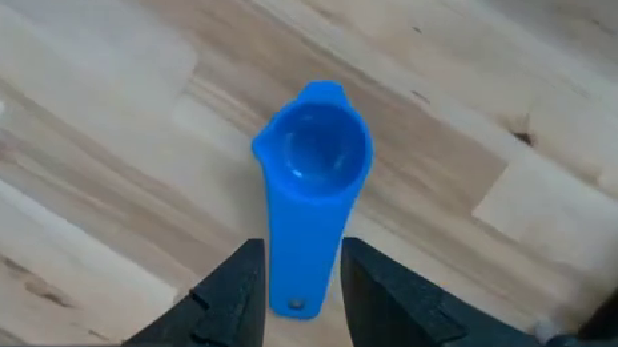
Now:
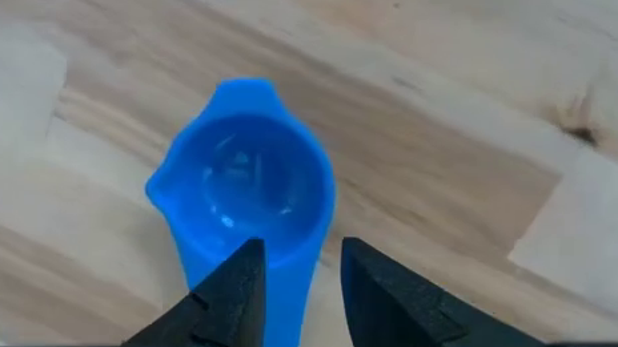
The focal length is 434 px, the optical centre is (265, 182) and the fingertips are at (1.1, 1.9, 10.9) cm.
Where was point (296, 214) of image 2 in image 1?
[341, 173]
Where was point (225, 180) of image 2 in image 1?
[301, 145]
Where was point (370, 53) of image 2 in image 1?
[400, 74]
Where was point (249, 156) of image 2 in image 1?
[319, 131]
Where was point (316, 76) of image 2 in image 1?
[364, 85]
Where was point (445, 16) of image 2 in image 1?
[448, 57]
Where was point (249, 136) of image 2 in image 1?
[322, 118]
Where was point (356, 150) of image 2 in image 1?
[384, 135]
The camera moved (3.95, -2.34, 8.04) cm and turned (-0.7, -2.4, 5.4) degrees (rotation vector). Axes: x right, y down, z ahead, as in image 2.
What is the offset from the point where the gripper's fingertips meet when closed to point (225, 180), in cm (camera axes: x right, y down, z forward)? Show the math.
Same point in image 1: (301, 145)
Lens distortion: small
Without the rotation = (301, 145) rotated by (0.7, 2.4, -5.4) degrees = (315, 135)
Parallax in x = 315 - 225 = 90 px
Pixels from centre = 315 - 265 = 50 px
Depth = (focal length * move right - pixels from centre * move ahead) / parallax = (434 * 3.95 - 50 * 8.04) / 90 = (1714.3 - 402) / 90 = 1312.3 / 90 = 14.6 cm
Right of the camera = (x - centre x) * depth / focal length = (225 - 265) * 14.6 / 434 = -1.3 cm
Down from the camera = (y - centre y) * depth / focal length = (180 - 182) * 14.6 / 434 = -0.1 cm
From the fingertips = (right, down, depth) - fingertips = (-1.3, -0.1, 14.6) - (1.1, 1.9, 10.9) = (-2.4, -2.0, 3.7) cm
Would closing now pinch that exact spot? no
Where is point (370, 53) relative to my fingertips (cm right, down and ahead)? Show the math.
Same point in image 1: (400, 74)
Lens distortion: small
Without the rotation = (400, 74) rotated by (0.7, 2.4, -5.4) degrees = (409, 54)
Parallax in x = 409 - 370 = 39 px
Pixels from centre = 409 - 265 = 144 px
Depth = (focal length * move right - pixels from centre * move ahead) / parallax = (434 * 3.95 - 144 * 8.04) / 39 = (1714.3 - 1157.76) / 39 = 556.54 / 39 = 14.3 cm
Right of the camera = (x - centre x) * depth / focal length = (370 - 265) * 14.3 / 434 = 3.5 cm
Down from the camera = (y - centre y) * depth / focal length = (53 - 182) * 14.3 / 434 = -4.3 cm
From the fingertips = (right, down, depth) - fingertips = (3.5, -4.3, 14.3) - (1.1, 1.9, 10.9) = (2.4, -6.2, 3.4) cm
Would closing now pinch that exact spot? no
